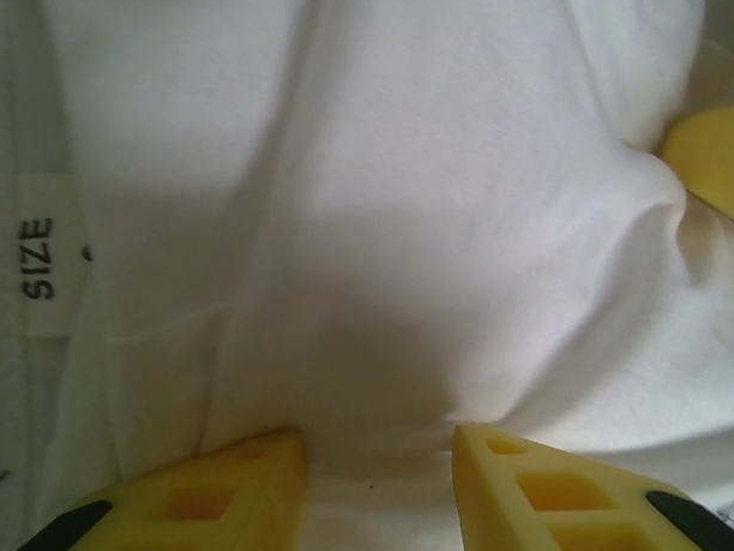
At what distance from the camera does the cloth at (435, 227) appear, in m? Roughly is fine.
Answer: 0.10 m
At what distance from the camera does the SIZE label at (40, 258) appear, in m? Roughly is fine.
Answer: 0.07 m
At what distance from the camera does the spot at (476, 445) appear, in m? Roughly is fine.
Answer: 0.08 m
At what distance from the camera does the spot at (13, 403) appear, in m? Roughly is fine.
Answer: 0.07 m
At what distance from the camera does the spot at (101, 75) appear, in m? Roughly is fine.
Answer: 0.07 m
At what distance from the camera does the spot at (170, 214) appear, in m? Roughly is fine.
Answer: 0.08 m
